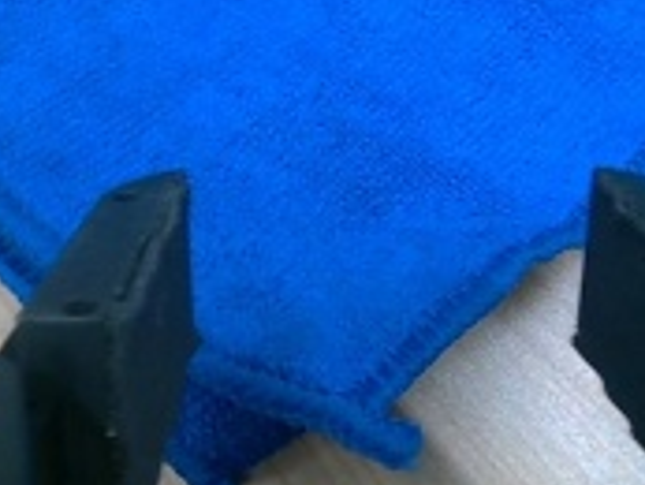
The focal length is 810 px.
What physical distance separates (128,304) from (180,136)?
0.260 feet

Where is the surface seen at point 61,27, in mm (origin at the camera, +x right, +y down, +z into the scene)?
(-51, -42, 156)

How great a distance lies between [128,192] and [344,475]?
0.207ft

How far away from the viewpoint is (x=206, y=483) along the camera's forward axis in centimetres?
12.8

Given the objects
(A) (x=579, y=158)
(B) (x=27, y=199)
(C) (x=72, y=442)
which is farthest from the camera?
(A) (x=579, y=158)

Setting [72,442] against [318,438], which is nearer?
[72,442]

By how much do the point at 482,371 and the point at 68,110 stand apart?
87 mm

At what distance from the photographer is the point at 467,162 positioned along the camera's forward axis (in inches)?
5.99

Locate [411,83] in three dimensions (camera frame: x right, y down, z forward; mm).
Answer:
(18, -31, 158)

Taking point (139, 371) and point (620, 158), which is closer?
point (139, 371)

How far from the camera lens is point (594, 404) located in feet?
0.461

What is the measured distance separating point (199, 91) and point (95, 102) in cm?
1.9

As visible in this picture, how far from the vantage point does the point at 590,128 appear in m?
0.157

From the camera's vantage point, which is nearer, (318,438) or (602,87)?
(318,438)

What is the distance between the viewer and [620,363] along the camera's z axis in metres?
0.090

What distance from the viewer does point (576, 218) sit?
14.4 centimetres

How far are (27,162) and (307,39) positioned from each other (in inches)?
2.34

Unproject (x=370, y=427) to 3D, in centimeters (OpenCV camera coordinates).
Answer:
(0.7, 2.8, 12.8)

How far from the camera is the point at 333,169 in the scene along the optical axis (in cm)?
14.9

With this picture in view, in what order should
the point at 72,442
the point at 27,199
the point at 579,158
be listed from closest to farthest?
the point at 72,442 < the point at 27,199 < the point at 579,158

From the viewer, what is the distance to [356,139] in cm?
15.2

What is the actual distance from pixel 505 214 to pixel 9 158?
8.7 centimetres

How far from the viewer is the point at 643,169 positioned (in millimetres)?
151
